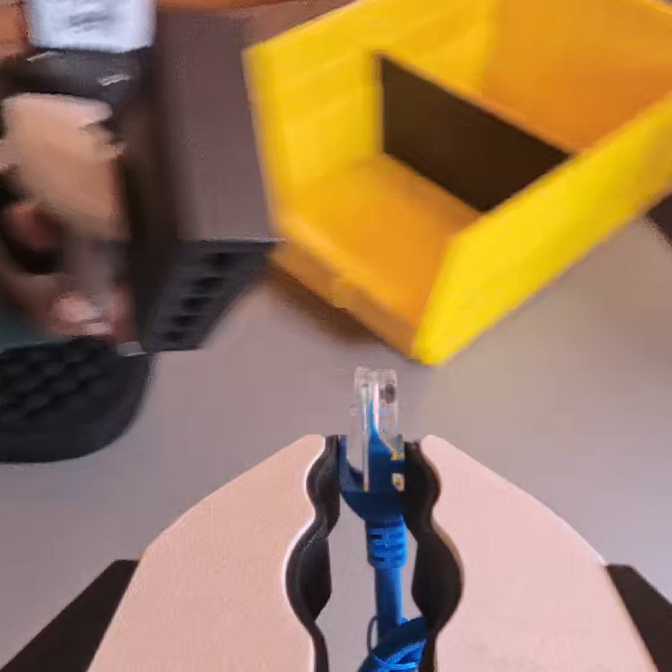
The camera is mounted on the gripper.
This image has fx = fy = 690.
<question>0.8 meters — is the spot at [345, 194] closer than that to the camera? True or false?</question>
<answer>true</answer>
<question>Depth to the spot at [303, 38], please.</question>
<answer>0.50 meters</answer>
<question>When you look at this picture and think about how far things are from the camera, which would you say is nearer, the yellow bin near [532, 239] or the switch near [198, 168]?</question>
<answer>the switch</answer>
<question>Distance of the spot at [423, 3] from camera < 0.24 meters? True or false?</question>
<answer>false</answer>
<question>Can you measure the yellow bin near [532, 239] to the spot at [398, 202]?</question>
<answer>0.15 meters</answer>
<question>Could you tell me how far apart the spot at [303, 38] and the switch near [198, 168] really are?</question>
<answer>0.36 meters</answer>
<question>Estimate the real-world distance between the spot at [423, 3] and the spot at [345, 194].</question>
<answer>0.14 meters</answer>
<question>From this vantage point, how far off is the spot at [459, 361]?</question>
<answer>0.43 meters</answer>
